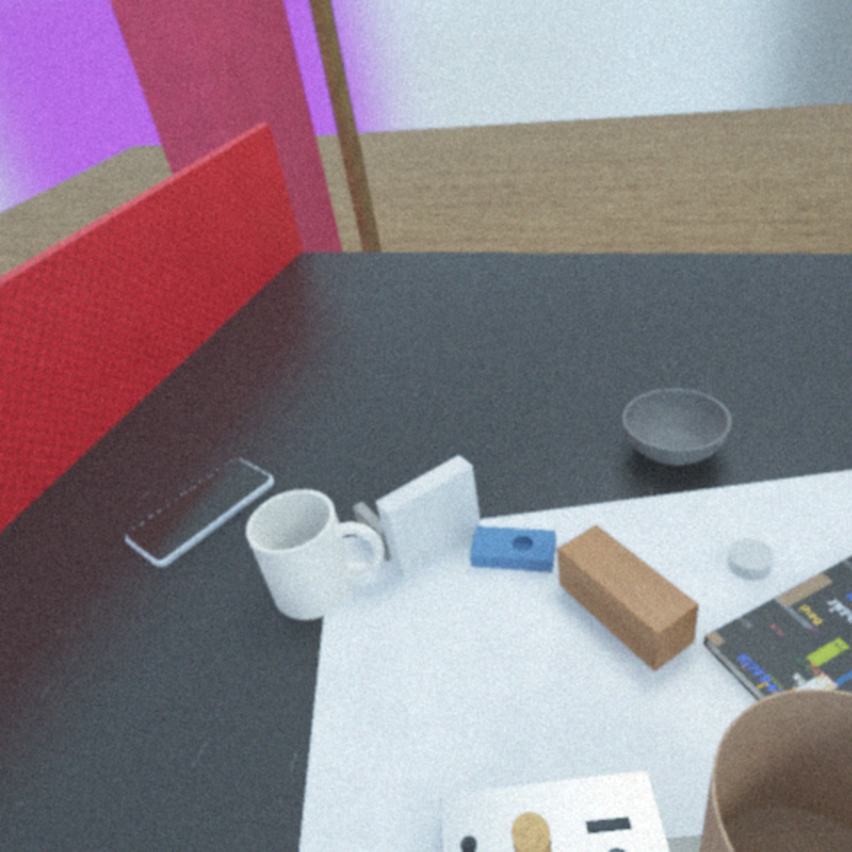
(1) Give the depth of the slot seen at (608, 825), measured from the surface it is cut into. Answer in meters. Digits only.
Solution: 0.017
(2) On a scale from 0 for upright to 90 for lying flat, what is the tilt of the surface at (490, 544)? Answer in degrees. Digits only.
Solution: 90
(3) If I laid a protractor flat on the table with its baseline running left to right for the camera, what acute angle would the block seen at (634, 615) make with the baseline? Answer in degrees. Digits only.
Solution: 58
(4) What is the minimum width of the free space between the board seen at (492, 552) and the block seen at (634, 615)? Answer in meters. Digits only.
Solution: 0.014
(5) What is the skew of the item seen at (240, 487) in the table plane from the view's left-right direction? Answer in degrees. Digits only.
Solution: 49
